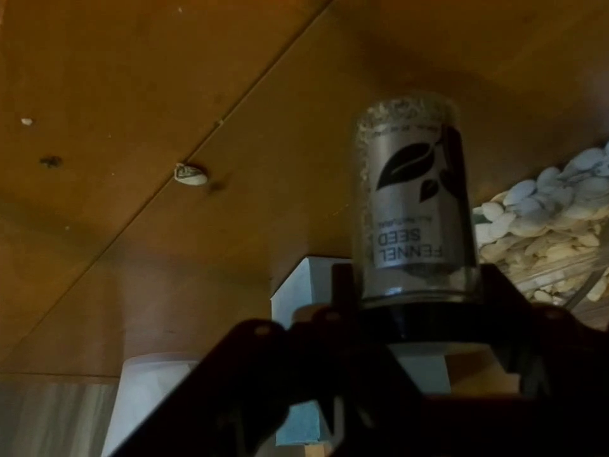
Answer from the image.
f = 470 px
[request] Is the spot at (268, 315) less than 380 millimetres away from where the picture was taken?
[reply] no
[request] From where the camera sits, does the spot at (278, 18) lie nearer than the spot at (13, 212)?
[reply] yes
[request] Depth to the spot at (7, 299), please.
[reply] about 419 millimetres
[request] At what distance from the camera does the spot at (301, 65) appear?
[reply] about 177 millimetres
[request] How far is the spot at (70, 44) from where the picture was taken?
[reply] about 166 millimetres
[request] What's the distance from my viewpoint to the spot at (189, 28)?
[reply] about 160 millimetres
[request] how far away is the spot at (189, 28) from the spot at (268, 315)
[reply] about 384 millimetres
